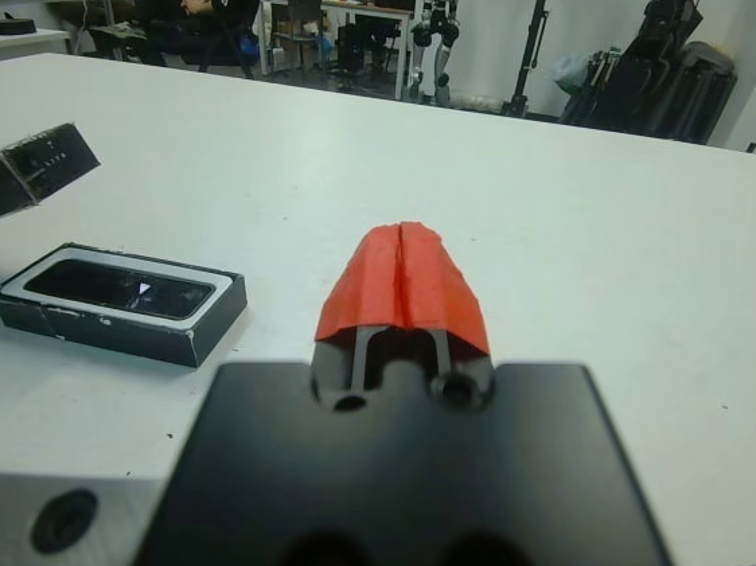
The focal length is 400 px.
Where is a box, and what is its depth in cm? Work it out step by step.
Pixel: (139, 305)
Edges: (5, 281), (232, 323)
Size in pixels = √((232 − 5)² + (323 − 281)²) = 231 px
True size ≈ 10.9 cm
Distance = focal length × true size ÷ size in pixels = 400 × 10.9 ÷ 231 = 18.9 cm
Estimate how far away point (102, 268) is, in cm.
20.8
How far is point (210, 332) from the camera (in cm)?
19.2
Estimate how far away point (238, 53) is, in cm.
228.1
